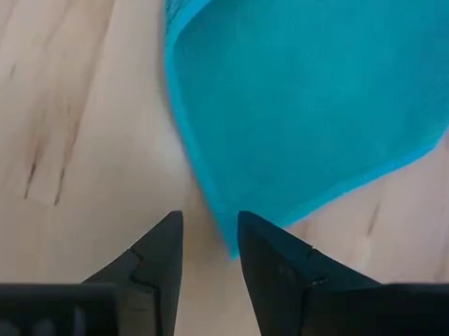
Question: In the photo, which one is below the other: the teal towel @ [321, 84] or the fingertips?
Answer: The fingertips.

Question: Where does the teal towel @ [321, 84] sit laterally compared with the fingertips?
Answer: Right: 4.7 cm.

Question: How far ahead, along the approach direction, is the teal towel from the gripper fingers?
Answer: Approx. 3.4 cm.

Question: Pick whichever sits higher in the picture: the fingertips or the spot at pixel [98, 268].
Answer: The fingertips.

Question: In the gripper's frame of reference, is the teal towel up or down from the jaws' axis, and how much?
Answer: Up: 4.5 cm.

